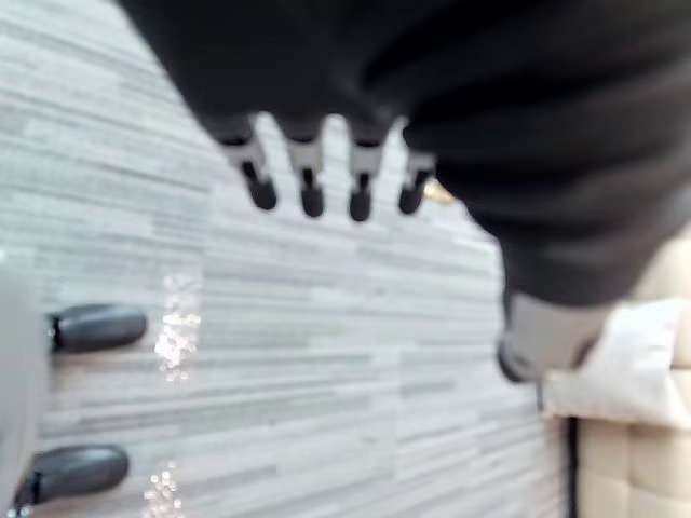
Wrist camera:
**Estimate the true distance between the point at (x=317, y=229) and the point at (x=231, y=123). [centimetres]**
approx. 60.4cm

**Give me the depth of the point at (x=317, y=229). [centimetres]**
approx. 68.9cm

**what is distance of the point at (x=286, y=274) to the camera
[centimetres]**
approx. 64.5cm

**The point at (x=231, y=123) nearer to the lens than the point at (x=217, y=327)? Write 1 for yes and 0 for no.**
1

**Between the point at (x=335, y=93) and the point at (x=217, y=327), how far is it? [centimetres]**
approx. 55.9cm

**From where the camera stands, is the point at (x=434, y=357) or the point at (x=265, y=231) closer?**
the point at (x=265, y=231)

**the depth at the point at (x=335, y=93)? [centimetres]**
approx. 9.0cm

